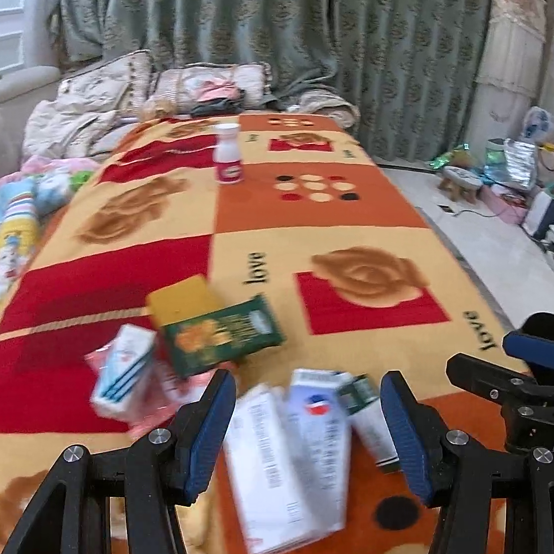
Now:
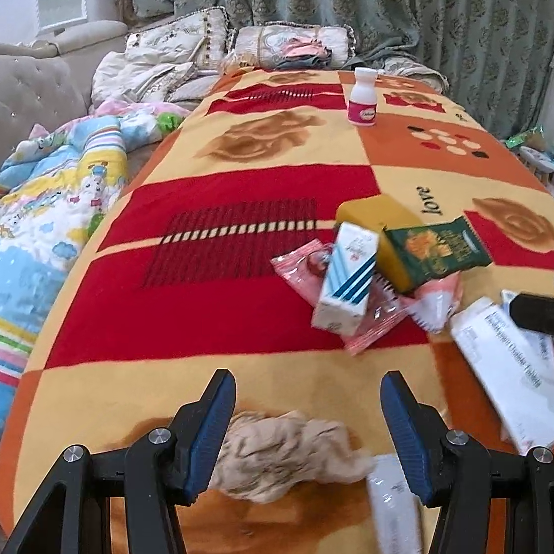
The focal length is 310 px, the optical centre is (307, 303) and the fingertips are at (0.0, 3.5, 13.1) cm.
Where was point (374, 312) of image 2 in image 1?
[153, 401]
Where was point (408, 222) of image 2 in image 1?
[204, 306]
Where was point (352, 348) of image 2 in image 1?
[135, 432]
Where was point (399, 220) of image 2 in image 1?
[197, 305]
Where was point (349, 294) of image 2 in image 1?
[114, 394]
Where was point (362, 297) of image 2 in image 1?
[124, 396]
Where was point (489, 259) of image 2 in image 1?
[285, 336]
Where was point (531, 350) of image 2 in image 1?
[288, 444]
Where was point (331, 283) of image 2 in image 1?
[104, 384]
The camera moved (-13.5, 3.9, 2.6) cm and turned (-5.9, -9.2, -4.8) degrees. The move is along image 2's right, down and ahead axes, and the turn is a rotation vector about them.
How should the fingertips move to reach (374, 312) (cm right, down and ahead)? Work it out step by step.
Same point in image 1: (153, 401)
Lens distortion: too large to triangulate
Estimated depth ≈ 20.8 cm
Right of the camera = (x − centre x) × depth ÷ focal length = (374 − 307) × 20.8 ÷ 310 = 4.5 cm
Down from the camera = (y − centre y) × depth ÷ focal length = (312 − 303) × 20.8 ÷ 310 = 0.6 cm
From the fingertips = (right, down, depth) − fingertips = (4.5, 0.6, 20.8) − (0.0, 3.5, 13.1) = (4.5, -2.9, 7.7) cm
If I closed now, would that point be between the fingertips? no
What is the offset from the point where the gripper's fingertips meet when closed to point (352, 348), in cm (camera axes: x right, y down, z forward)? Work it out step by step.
Same point in image 1: (135, 432)
Lens distortion: too large to triangulate
Estimated depth ≈ 19.8 cm
Right of the camera = (x − centre x) × depth ÷ focal length = (352 − 307) × 19.8 ÷ 310 = 2.9 cm
Down from the camera = (y − centre y) × depth ÷ focal length = (348 − 303) × 19.8 ÷ 310 = 2.9 cm
From the fingertips = (right, down, depth) − fingertips = (2.9, 2.9, 19.8) − (0.0, 3.5, 13.1) = (2.9, -0.6, 6.7) cm
If I closed now, would that point be between the fingertips? no
